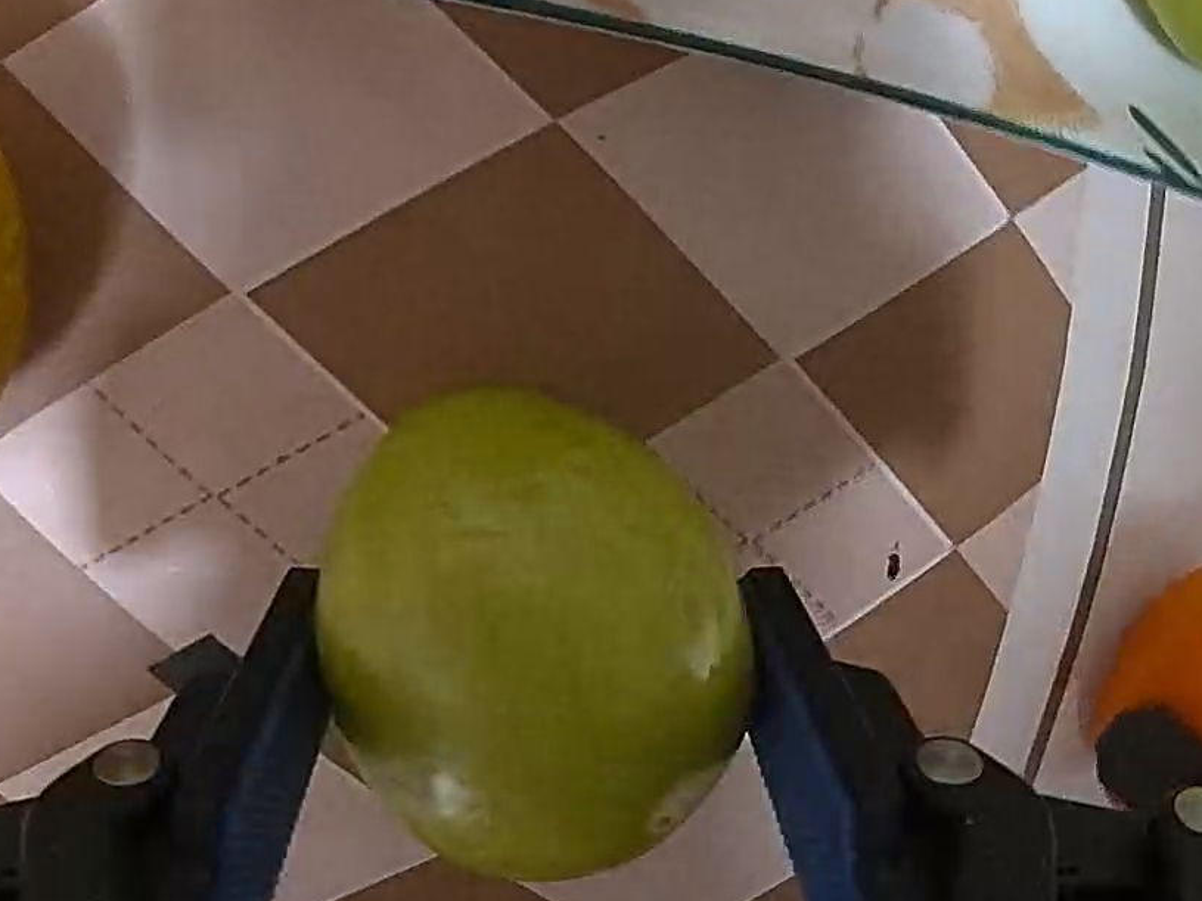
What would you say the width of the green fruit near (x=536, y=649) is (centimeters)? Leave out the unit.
4.6
